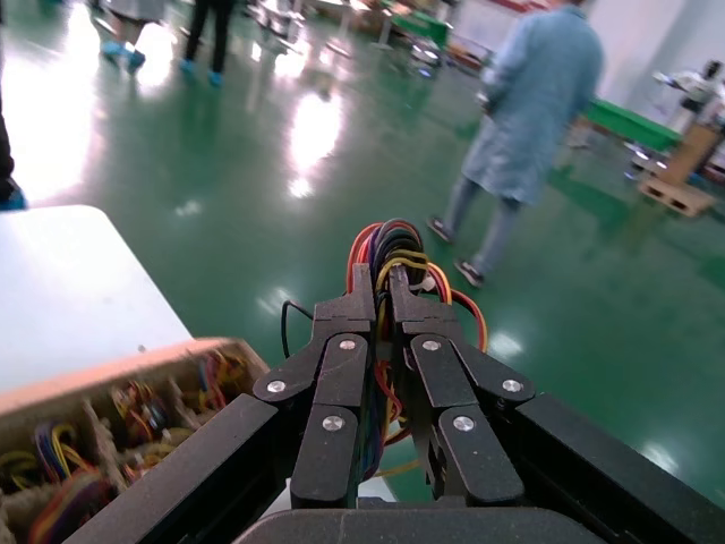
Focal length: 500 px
Checking pixel (x=32, y=326) against pixel (x=476, y=272), the one with less depth is pixel (x=32, y=326).
Of pixel (x=175, y=142) and pixel (x=619, y=93), the one with the larger depth is pixel (x=619, y=93).
Of pixel (x=424, y=100) and pixel (x=65, y=432), the more remote from the camera is pixel (x=424, y=100).
From the lens, pixel (x=259, y=57) is about 4.91 m away.
